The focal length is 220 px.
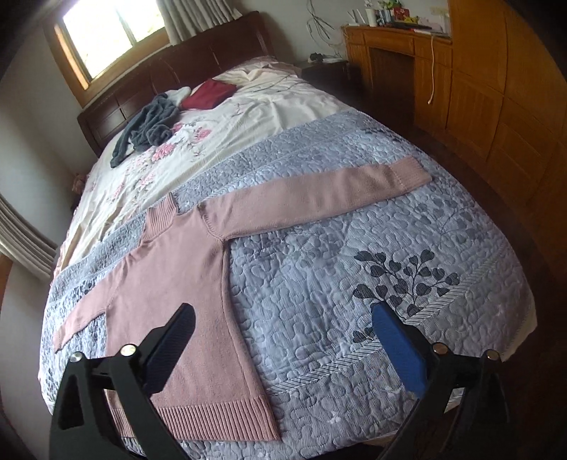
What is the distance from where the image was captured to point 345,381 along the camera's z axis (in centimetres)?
24.2

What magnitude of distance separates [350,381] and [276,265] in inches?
8.91

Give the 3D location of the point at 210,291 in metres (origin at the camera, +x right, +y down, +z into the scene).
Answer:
(-0.136, 0.094, 0.383)

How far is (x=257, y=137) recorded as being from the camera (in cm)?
66.7

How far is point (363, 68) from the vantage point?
1413 millimetres

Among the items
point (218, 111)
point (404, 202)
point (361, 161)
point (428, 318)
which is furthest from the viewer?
point (218, 111)

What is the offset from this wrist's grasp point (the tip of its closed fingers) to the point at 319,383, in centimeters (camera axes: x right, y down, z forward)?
(5.0, 16.3, 12.4)

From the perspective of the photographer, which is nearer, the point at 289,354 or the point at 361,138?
the point at 289,354

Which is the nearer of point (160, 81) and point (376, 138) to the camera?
point (376, 138)

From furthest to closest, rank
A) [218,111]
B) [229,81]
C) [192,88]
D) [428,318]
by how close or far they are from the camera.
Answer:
[192,88] → [229,81] → [218,111] → [428,318]

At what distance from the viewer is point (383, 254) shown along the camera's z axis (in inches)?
12.73

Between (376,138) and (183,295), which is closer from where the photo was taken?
(183,295)

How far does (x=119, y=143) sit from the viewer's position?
3.374 ft

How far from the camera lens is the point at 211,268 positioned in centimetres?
41.0

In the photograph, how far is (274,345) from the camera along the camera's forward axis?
30.0 centimetres

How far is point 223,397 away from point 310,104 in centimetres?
92.4

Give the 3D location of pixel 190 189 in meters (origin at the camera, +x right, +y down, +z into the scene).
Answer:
(-0.294, -0.162, 0.629)

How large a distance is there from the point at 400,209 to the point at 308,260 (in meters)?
0.200

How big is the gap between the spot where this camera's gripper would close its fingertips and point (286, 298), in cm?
21.5

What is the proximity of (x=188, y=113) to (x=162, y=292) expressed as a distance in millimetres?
1147

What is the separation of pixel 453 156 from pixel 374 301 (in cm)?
143.1

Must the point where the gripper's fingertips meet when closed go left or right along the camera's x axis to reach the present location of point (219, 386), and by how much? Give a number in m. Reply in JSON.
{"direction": "left", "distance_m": 0.104}

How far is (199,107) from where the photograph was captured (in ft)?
3.471

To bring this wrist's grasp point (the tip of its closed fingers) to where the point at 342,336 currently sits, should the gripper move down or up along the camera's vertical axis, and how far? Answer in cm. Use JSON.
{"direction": "down", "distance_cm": 10.2}

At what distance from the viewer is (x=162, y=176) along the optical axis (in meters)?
0.774

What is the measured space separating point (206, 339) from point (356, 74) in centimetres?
223.6

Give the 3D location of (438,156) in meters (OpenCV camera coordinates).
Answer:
(1.029, -0.557, 1.084)
